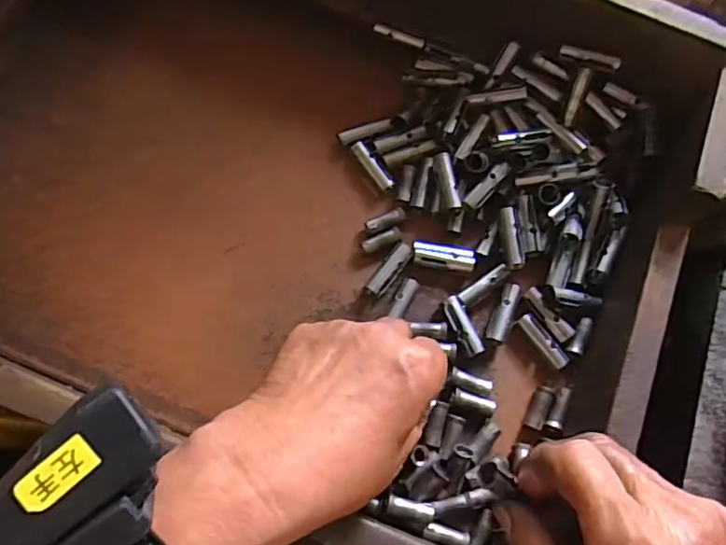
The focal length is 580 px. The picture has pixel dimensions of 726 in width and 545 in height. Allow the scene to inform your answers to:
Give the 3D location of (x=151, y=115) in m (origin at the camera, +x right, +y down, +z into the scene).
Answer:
(-0.141, -0.105, 0.384)

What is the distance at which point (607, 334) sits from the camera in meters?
0.341

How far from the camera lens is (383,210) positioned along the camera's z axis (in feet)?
1.200

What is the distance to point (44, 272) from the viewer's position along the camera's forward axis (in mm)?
346

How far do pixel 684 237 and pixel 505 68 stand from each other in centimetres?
15.4

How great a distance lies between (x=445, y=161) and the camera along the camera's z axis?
35.8cm

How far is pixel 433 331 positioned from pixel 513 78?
0.579 feet

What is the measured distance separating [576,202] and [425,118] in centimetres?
11.2

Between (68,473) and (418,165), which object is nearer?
(68,473)

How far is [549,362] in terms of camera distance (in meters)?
0.344

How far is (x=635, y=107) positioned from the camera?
37.7cm

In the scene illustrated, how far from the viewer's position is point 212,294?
0.342 meters

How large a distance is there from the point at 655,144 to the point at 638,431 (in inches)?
7.08

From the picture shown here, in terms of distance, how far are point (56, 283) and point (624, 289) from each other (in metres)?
0.339

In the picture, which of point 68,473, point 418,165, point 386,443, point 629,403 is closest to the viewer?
point 68,473

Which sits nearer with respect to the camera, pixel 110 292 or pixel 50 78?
pixel 110 292

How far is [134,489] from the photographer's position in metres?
0.193

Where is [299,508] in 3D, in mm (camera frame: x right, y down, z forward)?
(-24, 89, 218)

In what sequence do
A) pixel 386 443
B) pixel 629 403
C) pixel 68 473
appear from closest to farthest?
pixel 68 473
pixel 386 443
pixel 629 403

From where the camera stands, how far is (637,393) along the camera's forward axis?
29.2 cm

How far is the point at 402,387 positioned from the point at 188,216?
18.9cm

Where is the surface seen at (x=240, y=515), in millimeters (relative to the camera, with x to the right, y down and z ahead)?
(-45, 88, 209)
